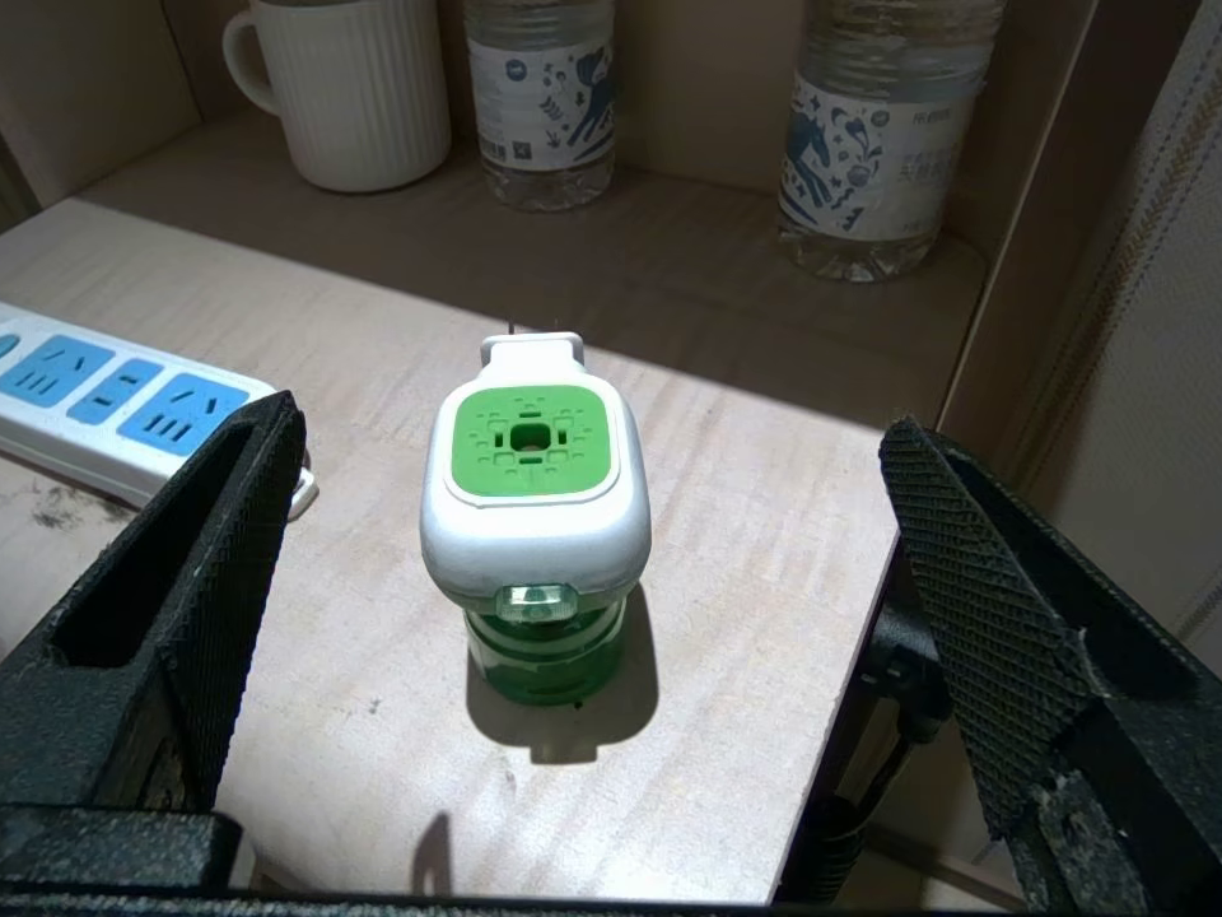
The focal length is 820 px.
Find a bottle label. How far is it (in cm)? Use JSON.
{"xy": [542, 91], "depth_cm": 37.9}
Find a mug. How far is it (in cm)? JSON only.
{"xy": [350, 91], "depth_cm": 41.6}
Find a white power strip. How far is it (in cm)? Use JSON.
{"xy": [96, 405], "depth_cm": 29.5}
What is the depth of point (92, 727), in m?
0.07
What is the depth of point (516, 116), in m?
0.39
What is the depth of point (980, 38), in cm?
28.8
